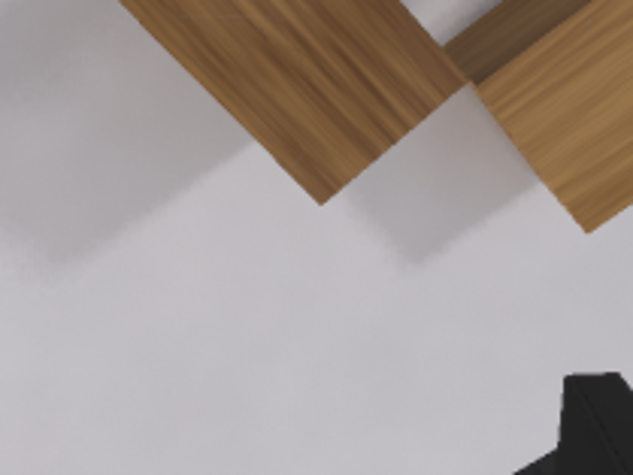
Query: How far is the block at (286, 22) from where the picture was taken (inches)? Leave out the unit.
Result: 7.0
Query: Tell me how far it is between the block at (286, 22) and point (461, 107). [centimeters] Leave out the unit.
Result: 8.4
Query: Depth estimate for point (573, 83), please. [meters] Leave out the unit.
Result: 0.217
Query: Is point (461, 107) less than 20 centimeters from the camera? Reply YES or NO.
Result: NO
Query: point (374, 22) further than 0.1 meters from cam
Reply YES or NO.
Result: YES
